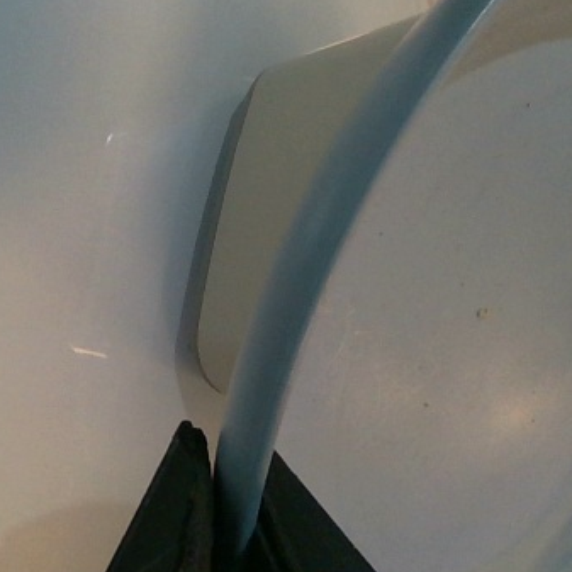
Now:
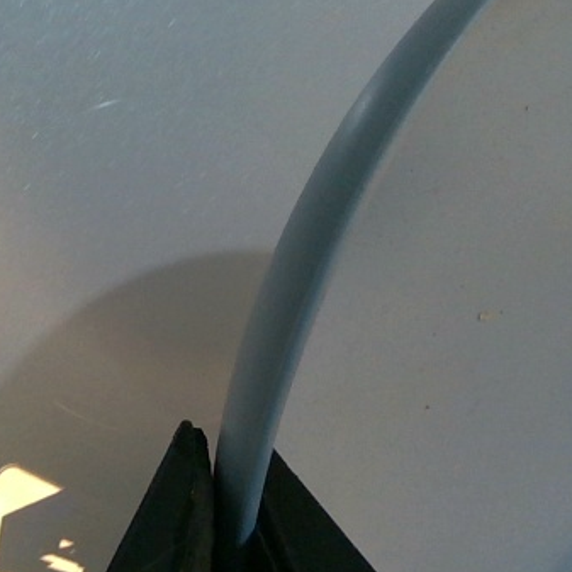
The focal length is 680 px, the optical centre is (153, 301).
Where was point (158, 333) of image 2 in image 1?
out of view
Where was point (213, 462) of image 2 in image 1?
on the gripper
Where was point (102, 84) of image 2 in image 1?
out of view
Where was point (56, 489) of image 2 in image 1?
out of view
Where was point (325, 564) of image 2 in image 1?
on the gripper
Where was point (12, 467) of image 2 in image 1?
out of view
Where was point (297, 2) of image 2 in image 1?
out of view
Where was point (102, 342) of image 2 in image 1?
out of view
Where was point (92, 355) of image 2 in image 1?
out of view
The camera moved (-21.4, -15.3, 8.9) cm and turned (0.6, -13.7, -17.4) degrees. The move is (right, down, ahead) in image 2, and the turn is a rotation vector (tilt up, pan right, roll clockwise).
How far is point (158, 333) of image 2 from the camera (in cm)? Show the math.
Same point in image 1: out of view, so can't triangulate
Estimated depth: about 22.0 cm
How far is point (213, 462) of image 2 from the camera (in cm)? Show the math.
Same point in image 1: it moves with the camera, so can't triangulate
Estimated depth: about 9.0 cm
